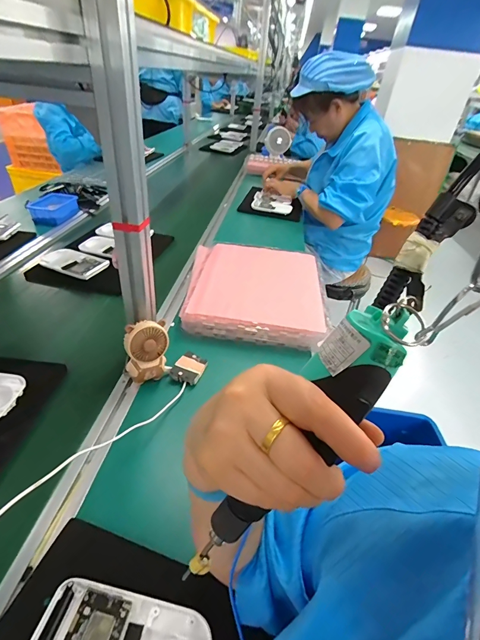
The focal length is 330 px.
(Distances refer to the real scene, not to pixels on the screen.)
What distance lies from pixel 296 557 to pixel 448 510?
5.32 inches

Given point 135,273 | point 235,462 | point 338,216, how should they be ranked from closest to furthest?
point 235,462 < point 135,273 < point 338,216

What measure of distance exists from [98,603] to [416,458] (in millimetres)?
328

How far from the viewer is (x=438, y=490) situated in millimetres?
210

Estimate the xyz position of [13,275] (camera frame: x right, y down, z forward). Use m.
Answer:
(-0.541, -0.106, 0.790)

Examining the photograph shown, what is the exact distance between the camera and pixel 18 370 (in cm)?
53.2

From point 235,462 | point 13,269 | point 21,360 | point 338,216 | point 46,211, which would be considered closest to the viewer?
point 235,462

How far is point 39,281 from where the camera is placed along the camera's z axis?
0.775 m

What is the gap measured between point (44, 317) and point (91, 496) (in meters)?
0.406

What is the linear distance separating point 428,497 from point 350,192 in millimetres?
1048

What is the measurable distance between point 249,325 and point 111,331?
274 millimetres

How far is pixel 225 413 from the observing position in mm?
179

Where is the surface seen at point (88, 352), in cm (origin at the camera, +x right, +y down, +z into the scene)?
(-28.1, 6.1, 61.3)

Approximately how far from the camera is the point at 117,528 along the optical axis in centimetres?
38.7

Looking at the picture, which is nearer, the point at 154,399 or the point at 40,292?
the point at 154,399

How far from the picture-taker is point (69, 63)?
0.374m

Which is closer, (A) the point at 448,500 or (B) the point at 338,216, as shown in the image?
(A) the point at 448,500

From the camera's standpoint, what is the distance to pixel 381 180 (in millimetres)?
1069

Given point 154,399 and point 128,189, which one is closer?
point 128,189

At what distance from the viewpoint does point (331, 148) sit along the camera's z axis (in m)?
1.146

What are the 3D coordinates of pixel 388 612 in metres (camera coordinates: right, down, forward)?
(0.086, 0.171, 0.193)

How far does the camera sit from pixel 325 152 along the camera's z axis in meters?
1.144

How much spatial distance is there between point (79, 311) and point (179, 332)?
0.720ft
